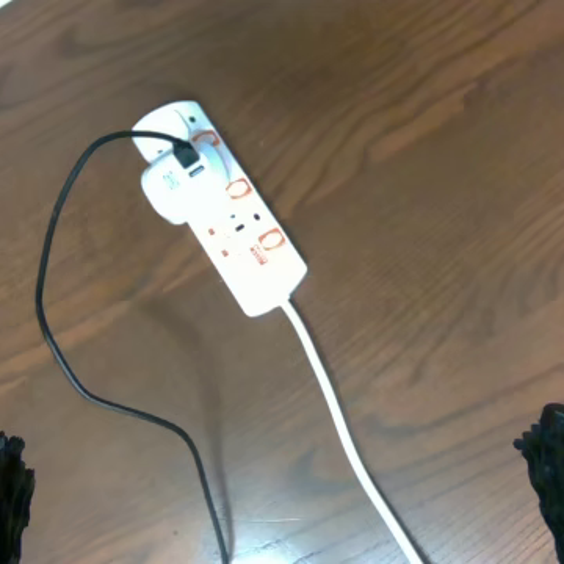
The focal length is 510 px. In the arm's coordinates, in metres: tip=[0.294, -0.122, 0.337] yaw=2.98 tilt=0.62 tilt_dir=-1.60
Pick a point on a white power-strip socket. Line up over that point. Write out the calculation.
White power-strip socket: at (240, 234)
Where the gripper would land: (296, 397)
Gap right in the image ≈ -0.046 m
Gap up in the image ≈ 0.135 m
Image right, in the arm's axes = (cos(yaw), sin(yaw)) = (cos(2.98), sin(2.98)) = (-0.987, 0.161)
Image up, in the arm's axes = (-sin(yaw), cos(yaw)) = (-0.161, -0.987)
Move = gap right * image right + gap up * image up = -0.046 * (-0.987, 0.161) + 0.135 * (-0.161, -0.987) = (0.024, -0.141) m
Target = tip + move = (0.294, -0.122) + (0.024, -0.141) = (0.318, -0.263) m
Length of the move = sqrt(0.024^2 + (-0.141)^2) = 0.143 m
Lined up to begin with (within 0.02 m)? 0.143 >= 0.02, so no
